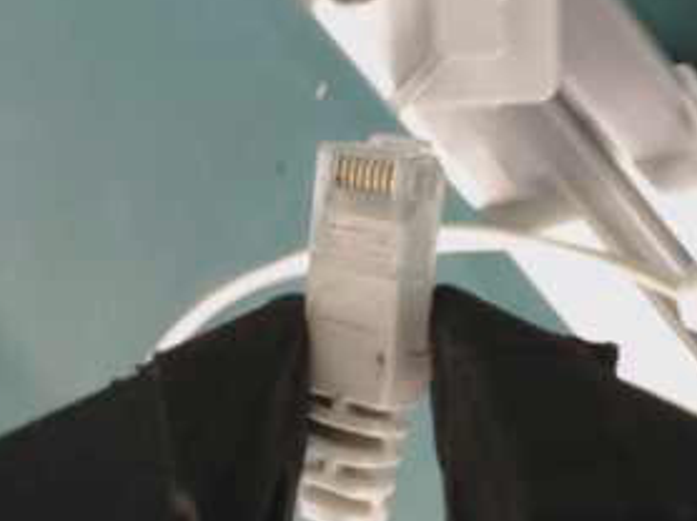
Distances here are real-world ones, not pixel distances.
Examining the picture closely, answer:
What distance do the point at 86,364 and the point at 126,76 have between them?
4.4 cm

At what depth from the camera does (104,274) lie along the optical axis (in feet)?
0.798

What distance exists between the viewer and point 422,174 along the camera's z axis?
0.157 m

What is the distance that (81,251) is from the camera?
24.3cm

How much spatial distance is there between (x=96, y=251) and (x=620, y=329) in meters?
0.082

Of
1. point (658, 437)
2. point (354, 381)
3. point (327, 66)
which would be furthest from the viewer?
point (327, 66)

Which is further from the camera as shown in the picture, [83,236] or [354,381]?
[83,236]

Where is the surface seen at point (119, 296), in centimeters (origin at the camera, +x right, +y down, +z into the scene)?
(-3.4, 0.5, 24.4)

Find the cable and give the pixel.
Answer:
(367,289)

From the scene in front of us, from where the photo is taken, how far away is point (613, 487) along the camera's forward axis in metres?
0.094

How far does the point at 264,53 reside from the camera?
0.232 meters

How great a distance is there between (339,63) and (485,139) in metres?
0.039

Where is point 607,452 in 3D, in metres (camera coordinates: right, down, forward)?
(0.016, 0.012, 0.099)

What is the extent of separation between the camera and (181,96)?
235mm

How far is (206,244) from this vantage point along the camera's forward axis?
24.0cm

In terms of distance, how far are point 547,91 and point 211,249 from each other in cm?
6.7

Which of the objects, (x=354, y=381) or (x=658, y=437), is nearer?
(x=658, y=437)

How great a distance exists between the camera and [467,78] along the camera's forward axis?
0.631 feet
